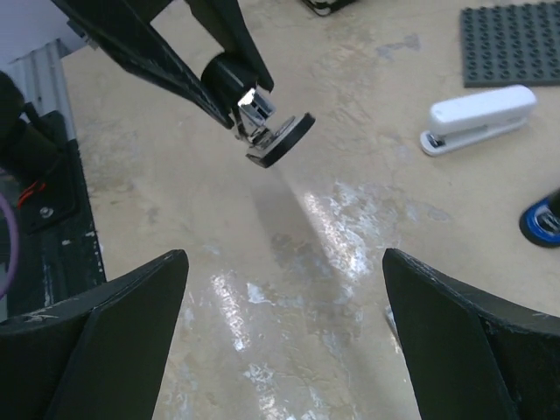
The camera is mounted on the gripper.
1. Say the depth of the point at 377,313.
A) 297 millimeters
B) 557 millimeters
A
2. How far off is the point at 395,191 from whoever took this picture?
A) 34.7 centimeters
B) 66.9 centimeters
A
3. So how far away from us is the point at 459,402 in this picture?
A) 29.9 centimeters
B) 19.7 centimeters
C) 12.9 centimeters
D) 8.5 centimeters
D
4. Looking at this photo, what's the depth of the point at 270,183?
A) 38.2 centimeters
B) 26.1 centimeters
A
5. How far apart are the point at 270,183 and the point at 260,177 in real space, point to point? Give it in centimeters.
1.6 centimeters
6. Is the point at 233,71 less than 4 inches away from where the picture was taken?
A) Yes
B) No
B
